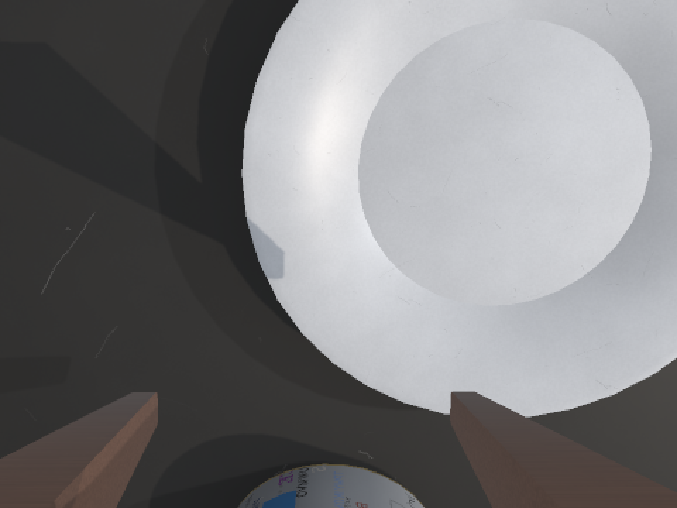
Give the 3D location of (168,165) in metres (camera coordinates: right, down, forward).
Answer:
(-0.056, -0.029, 0.205)

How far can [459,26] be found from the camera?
188mm

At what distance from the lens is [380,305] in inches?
8.23

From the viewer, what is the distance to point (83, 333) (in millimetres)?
223

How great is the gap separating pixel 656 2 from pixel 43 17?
0.591 feet

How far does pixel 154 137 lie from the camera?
20.2cm

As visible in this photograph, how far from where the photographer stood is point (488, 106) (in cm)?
19.6

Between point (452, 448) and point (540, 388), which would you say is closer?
point (540, 388)

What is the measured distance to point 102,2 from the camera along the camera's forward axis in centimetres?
18.9

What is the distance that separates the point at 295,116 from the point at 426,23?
47 millimetres

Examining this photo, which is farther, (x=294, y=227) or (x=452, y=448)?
(x=452, y=448)

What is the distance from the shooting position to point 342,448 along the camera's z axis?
0.778ft

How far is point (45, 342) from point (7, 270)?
0.029m

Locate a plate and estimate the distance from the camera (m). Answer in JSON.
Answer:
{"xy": [507, 189], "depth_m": 0.203}

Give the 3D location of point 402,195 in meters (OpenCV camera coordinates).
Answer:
(0.021, -0.019, 0.204)

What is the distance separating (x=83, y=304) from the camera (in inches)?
8.64

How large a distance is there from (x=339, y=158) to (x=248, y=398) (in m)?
0.096
